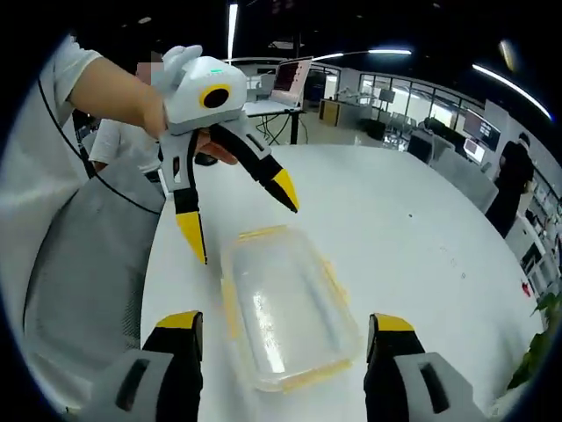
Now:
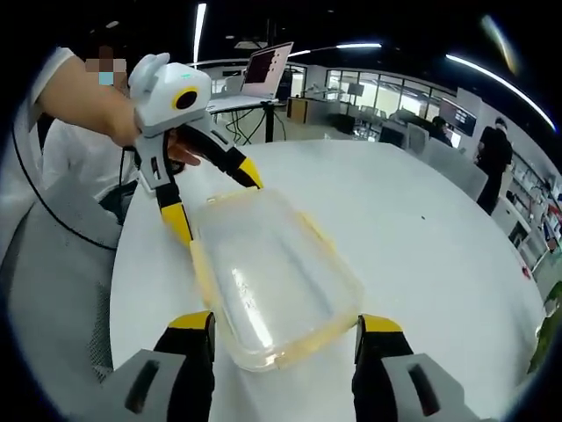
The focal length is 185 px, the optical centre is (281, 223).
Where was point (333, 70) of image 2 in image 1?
[366, 75]
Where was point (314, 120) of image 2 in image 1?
[346, 123]
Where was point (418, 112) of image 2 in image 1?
[448, 123]
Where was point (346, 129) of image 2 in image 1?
[376, 135]
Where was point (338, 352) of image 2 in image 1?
[302, 292]
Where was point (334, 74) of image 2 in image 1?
[367, 78]
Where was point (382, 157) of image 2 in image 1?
[391, 163]
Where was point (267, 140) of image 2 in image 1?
[292, 142]
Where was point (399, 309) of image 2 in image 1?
[360, 275]
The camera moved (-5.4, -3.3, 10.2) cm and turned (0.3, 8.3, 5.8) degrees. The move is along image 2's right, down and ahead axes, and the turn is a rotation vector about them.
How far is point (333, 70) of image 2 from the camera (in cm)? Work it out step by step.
Same point in image 1: (366, 75)
Lens distortion: too large to triangulate
Depth ≈ 441.7 cm
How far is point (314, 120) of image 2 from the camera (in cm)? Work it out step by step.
Same point in image 1: (346, 123)
Lens distortion: too large to triangulate
Depth ≈ 422.9 cm
